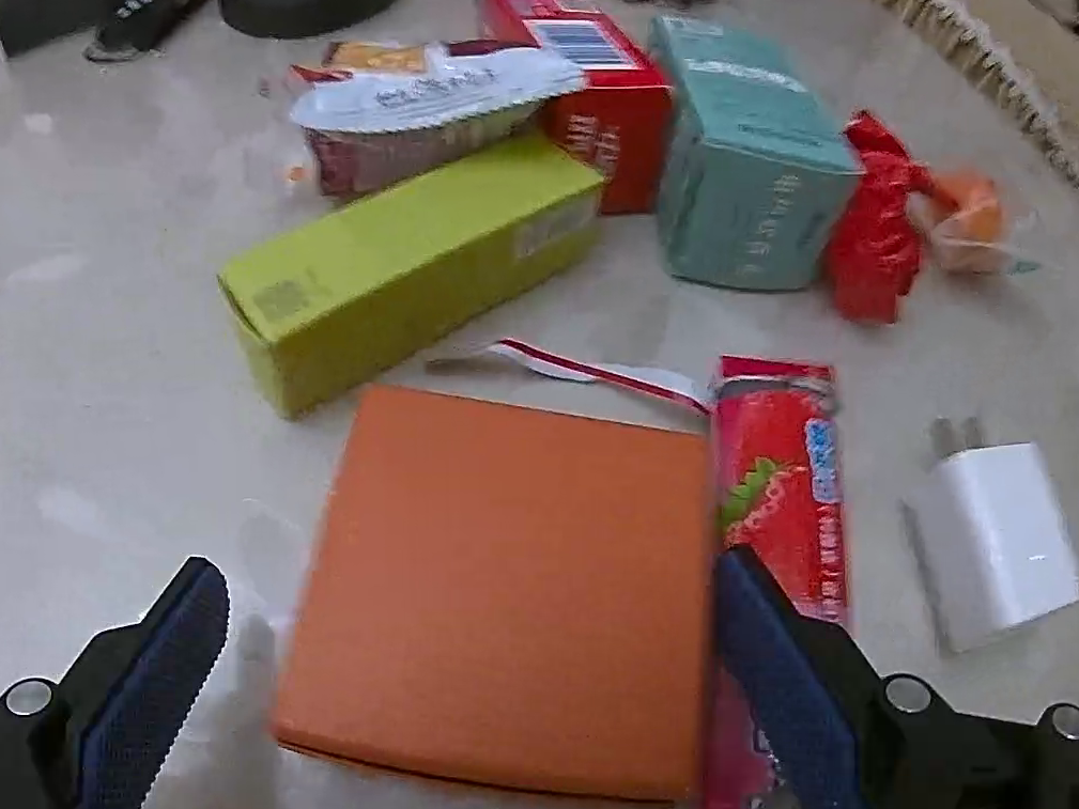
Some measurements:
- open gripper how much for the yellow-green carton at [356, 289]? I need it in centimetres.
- Approximately 3.7 cm
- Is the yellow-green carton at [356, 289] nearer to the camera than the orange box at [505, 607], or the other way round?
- The orange box
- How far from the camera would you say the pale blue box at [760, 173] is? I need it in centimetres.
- Approximately 14.8 cm
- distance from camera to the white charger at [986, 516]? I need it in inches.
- Approximately 4.4 in
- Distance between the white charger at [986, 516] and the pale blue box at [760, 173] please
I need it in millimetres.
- Approximately 100 mm
